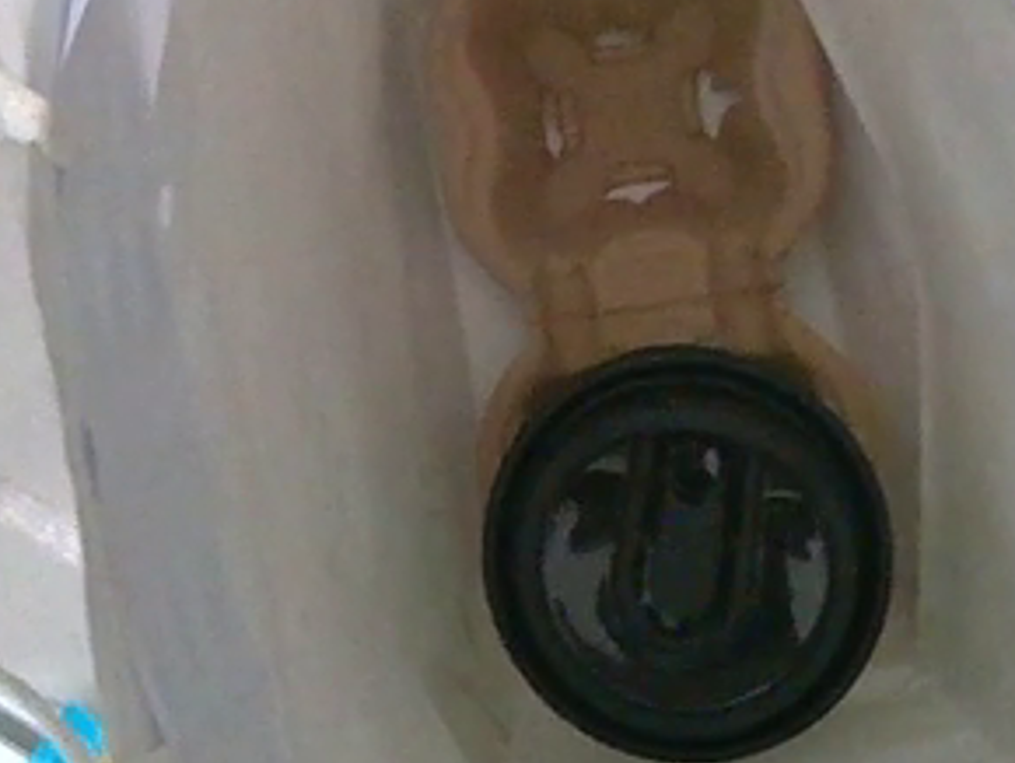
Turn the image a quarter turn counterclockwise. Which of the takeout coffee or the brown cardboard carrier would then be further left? The brown cardboard carrier.
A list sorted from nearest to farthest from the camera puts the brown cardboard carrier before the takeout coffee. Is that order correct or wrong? Wrong.
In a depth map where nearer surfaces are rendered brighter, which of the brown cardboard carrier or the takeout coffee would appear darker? The brown cardboard carrier.
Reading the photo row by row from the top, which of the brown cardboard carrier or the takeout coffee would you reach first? The brown cardboard carrier.
